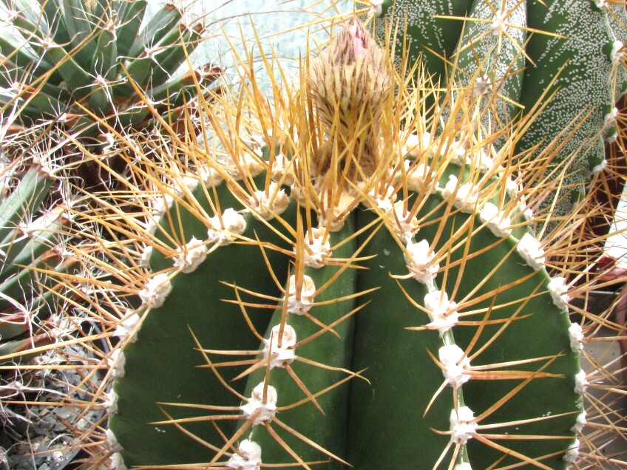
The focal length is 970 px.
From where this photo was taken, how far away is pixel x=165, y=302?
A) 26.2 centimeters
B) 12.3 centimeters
A
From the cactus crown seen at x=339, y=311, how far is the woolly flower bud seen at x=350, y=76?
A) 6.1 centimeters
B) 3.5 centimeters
A
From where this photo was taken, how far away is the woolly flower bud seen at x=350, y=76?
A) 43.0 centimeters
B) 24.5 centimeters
B
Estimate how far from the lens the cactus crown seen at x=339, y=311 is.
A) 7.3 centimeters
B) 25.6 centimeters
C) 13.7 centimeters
B
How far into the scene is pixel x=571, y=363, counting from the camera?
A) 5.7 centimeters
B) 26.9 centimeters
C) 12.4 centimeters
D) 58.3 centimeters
B
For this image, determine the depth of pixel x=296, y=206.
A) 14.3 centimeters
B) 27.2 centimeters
B
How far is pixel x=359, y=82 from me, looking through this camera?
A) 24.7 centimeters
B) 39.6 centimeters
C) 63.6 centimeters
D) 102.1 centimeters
A
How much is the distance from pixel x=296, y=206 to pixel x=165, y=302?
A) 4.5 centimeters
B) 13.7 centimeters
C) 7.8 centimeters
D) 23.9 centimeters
A
